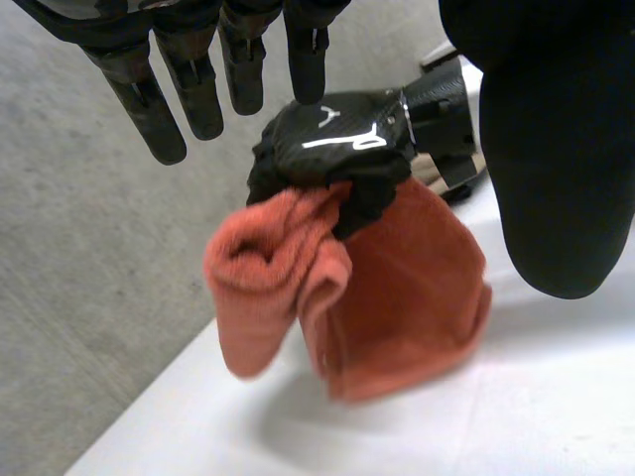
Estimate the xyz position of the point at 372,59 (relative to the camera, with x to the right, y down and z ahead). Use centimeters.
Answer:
(19.2, -64.9, 137.9)

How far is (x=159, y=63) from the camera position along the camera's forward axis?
0.758 meters

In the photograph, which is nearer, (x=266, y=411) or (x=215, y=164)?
(x=266, y=411)

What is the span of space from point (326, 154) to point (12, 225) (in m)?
0.540

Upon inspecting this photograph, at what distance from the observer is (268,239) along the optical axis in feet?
0.812

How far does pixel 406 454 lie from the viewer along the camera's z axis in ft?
0.989

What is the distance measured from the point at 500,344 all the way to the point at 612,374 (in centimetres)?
8.7

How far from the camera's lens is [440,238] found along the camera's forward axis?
0.335 metres

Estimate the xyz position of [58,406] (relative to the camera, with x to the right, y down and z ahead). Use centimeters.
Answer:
(-37.7, 23.9, 55.9)

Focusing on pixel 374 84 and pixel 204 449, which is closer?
pixel 204 449

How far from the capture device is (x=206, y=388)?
543mm

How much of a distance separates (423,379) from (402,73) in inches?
56.48

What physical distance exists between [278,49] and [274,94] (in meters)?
0.138

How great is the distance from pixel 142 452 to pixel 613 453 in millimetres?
497

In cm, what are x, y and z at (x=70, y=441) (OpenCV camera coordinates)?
(-36.1, 29.3, 56.3)

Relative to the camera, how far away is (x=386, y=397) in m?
0.362

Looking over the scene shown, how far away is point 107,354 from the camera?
617 mm

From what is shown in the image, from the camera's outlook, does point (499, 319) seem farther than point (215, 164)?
No

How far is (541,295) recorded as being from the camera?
0.374 m

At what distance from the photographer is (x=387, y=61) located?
1.457 meters

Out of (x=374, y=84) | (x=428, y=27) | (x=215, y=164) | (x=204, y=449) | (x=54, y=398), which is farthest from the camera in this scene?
(x=428, y=27)

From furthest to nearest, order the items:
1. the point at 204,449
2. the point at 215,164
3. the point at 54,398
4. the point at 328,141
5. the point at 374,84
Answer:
the point at 374,84, the point at 215,164, the point at 54,398, the point at 204,449, the point at 328,141

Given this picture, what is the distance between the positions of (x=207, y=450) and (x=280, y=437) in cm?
9.8
